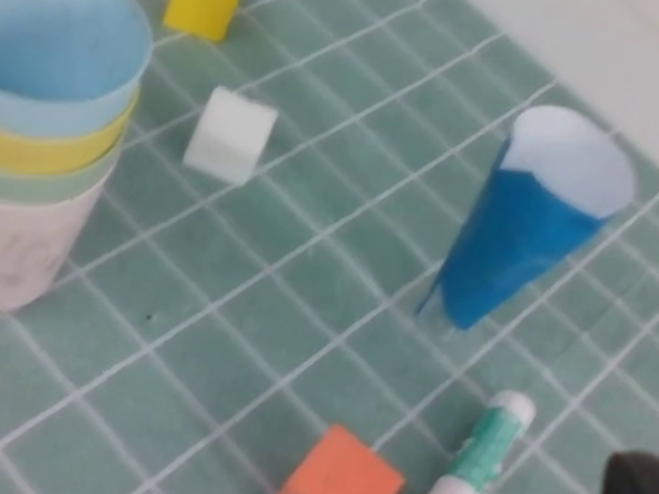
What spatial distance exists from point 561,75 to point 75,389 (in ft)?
1.317

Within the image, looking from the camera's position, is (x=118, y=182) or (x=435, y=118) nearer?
(x=118, y=182)

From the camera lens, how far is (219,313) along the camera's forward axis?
0.470 m

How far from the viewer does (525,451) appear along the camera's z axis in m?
0.490

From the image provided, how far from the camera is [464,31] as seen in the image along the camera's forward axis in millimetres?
675

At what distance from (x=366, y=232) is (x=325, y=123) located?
0.075m

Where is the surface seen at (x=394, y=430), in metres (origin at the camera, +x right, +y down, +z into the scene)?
(0.029, 0.082, 0.468)

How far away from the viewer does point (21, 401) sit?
0.407 m

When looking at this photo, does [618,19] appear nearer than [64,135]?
No

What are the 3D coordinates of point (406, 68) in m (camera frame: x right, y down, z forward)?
(0.046, -0.107, 0.630)

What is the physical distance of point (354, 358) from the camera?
484 mm

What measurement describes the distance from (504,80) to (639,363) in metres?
0.201

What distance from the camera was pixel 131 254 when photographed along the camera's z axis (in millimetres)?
471

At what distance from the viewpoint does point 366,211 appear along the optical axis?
54.5 cm

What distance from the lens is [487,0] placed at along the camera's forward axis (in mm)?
693

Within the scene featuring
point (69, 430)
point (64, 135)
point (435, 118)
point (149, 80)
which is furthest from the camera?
point (435, 118)

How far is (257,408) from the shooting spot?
44.8 centimetres

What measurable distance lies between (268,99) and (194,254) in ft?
0.405

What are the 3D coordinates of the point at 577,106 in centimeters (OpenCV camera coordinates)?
(15.5, -8.9, 67.4)

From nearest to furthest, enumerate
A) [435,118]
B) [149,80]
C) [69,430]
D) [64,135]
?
1. [64,135]
2. [69,430]
3. [149,80]
4. [435,118]

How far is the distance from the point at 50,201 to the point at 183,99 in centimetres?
18.6

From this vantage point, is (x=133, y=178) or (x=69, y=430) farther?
(x=133, y=178)

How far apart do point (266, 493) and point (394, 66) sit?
0.297m
